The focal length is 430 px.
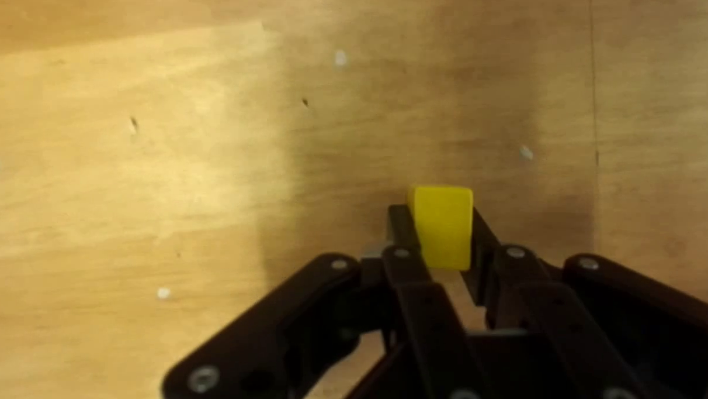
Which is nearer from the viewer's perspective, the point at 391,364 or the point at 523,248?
the point at 391,364

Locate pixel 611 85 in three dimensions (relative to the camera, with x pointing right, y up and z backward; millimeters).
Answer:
(101, 45, -166)

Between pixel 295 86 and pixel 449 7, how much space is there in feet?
0.21

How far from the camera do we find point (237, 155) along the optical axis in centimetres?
16.9

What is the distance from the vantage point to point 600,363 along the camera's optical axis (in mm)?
75

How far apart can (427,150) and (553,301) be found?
8.6 cm

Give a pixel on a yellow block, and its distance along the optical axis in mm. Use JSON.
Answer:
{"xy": [444, 221], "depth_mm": 148}

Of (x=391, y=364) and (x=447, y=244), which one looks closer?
(x=391, y=364)

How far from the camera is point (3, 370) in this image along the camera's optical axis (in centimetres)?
18.3

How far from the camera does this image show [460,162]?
0.559 feet

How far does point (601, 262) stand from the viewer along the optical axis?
119mm

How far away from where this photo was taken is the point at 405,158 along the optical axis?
0.17 metres

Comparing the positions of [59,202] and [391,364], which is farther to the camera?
[59,202]

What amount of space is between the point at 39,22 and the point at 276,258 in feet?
0.41

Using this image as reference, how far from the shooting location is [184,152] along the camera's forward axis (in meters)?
0.17

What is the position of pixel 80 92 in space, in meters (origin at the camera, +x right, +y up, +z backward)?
(-0.104, 0.041, -0.165)

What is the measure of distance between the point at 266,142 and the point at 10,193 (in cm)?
10.3

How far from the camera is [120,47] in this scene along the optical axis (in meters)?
0.16
